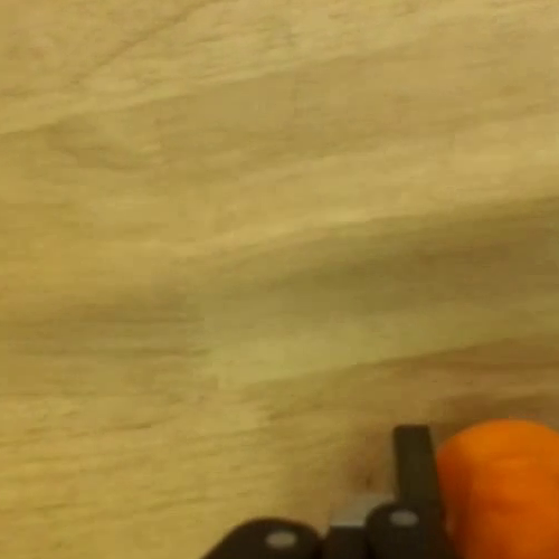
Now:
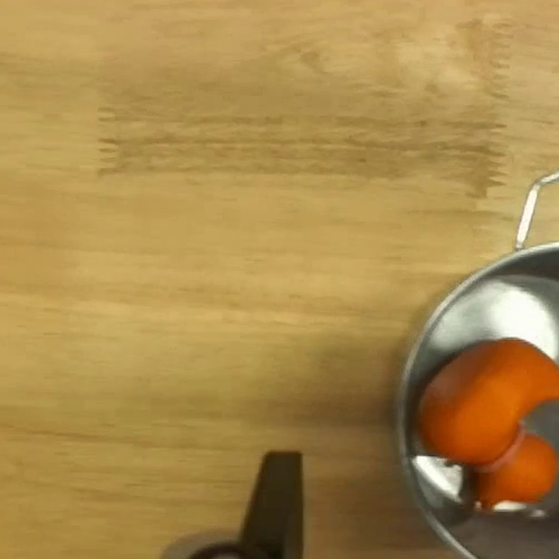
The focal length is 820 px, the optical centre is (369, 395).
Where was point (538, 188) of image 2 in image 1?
out of view
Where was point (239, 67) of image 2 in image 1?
out of view
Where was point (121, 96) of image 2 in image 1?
out of view
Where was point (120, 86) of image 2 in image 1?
out of view
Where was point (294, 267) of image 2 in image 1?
out of view
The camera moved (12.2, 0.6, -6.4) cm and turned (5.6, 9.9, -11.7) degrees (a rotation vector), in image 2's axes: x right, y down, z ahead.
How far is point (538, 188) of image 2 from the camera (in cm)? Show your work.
In image 1: out of view, so can't triangulate
Depth ≈ 27.9 cm
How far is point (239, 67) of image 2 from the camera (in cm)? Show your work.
In image 1: out of view, so can't triangulate
Depth ≈ 27.1 cm
